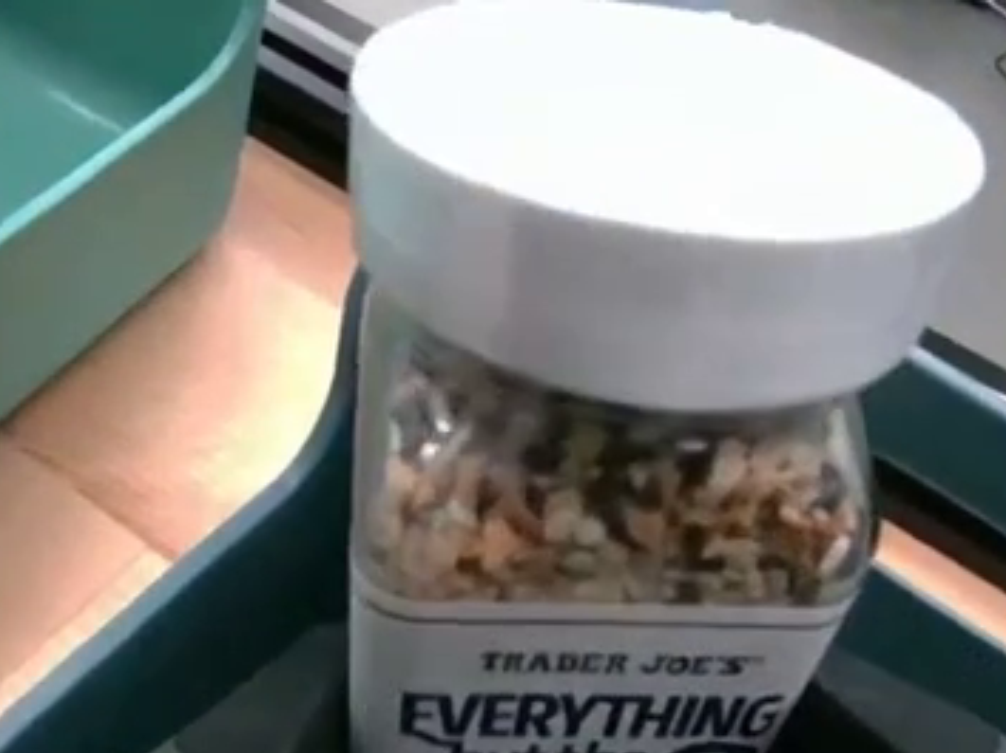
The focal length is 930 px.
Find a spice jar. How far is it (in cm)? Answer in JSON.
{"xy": [663, 188], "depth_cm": 5.3}
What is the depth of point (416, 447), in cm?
6.7
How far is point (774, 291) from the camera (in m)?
0.05
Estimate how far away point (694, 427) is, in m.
0.06
